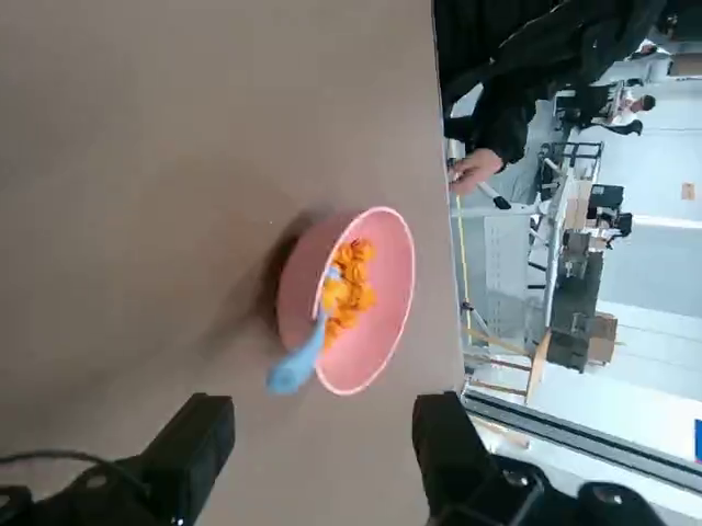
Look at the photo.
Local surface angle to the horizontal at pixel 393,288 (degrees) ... 75
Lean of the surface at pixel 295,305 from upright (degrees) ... 20
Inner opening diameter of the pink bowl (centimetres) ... 13
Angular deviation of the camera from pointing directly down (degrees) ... 59
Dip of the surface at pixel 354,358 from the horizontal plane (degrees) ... 69
